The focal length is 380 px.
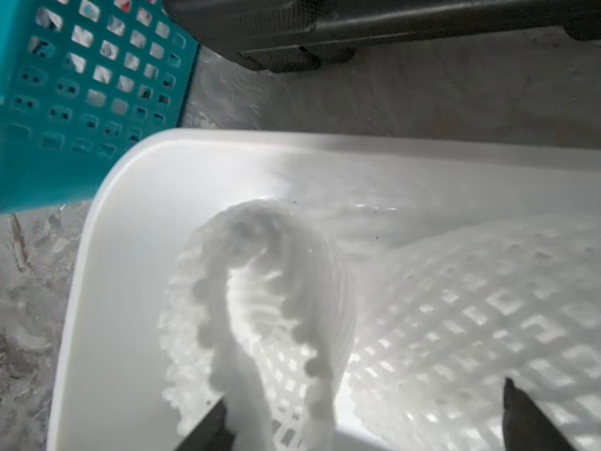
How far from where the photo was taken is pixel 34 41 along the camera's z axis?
156 mm

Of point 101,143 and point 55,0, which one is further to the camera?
point 101,143

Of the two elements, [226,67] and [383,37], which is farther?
[226,67]

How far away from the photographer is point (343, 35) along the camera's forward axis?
5.95 inches

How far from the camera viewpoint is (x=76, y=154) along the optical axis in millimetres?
191

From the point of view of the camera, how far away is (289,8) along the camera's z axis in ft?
0.47

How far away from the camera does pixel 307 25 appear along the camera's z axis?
150 mm

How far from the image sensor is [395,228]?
0.546 ft

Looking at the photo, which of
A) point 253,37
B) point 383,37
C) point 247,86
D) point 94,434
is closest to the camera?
point 383,37

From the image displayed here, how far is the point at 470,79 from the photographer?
155 millimetres

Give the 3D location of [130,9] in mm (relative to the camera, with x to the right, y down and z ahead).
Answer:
(-74, -90, 184)

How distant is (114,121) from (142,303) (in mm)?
81

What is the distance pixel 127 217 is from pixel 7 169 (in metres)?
0.04

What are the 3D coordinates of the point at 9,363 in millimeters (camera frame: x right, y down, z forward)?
(-197, 88, 323)

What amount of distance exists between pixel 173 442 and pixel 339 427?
3.32 inches

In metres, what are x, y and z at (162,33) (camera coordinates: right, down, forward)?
(-0.068, -0.092, 0.208)

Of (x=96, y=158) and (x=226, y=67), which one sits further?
(x=226, y=67)

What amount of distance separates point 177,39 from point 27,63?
8.1 cm

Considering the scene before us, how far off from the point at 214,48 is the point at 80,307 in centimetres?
11.8

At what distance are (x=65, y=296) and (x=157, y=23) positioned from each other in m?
0.18

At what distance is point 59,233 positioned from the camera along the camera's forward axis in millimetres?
305

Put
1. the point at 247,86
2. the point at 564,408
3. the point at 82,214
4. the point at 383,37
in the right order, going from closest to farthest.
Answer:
1. the point at 564,408
2. the point at 383,37
3. the point at 247,86
4. the point at 82,214

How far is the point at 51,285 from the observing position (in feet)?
1.00
